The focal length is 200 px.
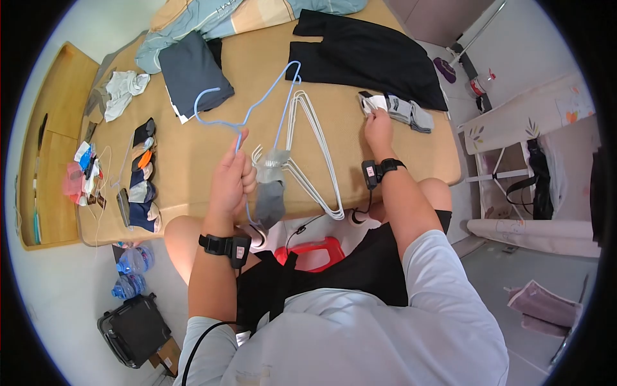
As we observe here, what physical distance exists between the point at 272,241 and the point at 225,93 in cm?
70.1

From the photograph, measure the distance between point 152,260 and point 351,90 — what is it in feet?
4.410

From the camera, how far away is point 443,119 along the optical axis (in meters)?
0.563

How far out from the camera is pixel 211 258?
328 mm

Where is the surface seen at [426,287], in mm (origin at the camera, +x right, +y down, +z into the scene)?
(186, 138, 236)

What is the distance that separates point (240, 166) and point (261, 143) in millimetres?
238

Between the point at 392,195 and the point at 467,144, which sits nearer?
the point at 392,195

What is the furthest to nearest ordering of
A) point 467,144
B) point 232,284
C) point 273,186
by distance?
point 467,144
point 273,186
point 232,284

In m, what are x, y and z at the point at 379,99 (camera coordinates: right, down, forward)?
(0.234, -0.305, 0.536)

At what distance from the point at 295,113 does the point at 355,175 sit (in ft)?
0.852

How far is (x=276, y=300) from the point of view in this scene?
1.323 ft

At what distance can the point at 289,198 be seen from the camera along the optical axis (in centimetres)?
56.9

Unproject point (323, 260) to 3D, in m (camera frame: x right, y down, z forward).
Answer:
(0.096, 0.327, 0.975)

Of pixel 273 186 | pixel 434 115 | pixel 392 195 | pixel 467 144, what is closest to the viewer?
pixel 392 195

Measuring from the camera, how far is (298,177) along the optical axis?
55.9cm

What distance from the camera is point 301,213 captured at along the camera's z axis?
59.6 cm

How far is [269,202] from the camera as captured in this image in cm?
44.1

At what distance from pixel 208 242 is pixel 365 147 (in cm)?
49.4

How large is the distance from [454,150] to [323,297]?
668 mm

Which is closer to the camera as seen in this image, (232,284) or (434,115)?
(232,284)

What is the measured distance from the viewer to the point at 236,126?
31.0cm

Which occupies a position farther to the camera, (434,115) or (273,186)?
(434,115)

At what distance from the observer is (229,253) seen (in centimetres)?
35.2
